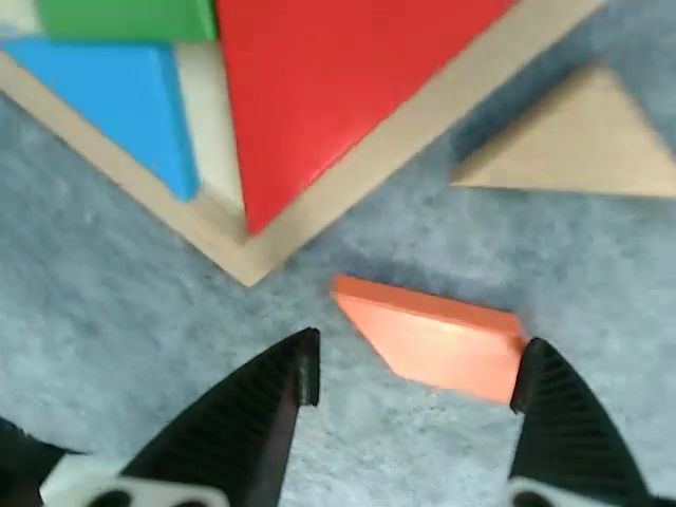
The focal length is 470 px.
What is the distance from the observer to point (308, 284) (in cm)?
13.0

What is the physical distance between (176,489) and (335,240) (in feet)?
0.217

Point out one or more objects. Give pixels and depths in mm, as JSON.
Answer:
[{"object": "pale wooden triangle", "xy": [576, 158], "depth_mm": 90}]

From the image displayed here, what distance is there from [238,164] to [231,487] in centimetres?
6.3

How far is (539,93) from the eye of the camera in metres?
0.093

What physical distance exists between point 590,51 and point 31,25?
0.359 feet

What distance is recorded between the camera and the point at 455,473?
0.170 metres

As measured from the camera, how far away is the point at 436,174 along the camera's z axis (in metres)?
0.106

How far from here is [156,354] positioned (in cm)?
15.7

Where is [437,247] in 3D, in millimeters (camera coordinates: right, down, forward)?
(21, -1, 116)

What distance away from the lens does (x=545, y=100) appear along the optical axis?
0.091 meters

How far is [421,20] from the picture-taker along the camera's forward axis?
0.268 ft

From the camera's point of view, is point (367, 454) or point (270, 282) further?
point (367, 454)

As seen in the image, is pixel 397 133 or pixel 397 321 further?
pixel 397 321

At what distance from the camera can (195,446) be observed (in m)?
0.083

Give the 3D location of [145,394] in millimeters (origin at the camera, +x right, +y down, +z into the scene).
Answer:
(-73, 50, 171)

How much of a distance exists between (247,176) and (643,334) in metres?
0.105

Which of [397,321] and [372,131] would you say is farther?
[397,321]
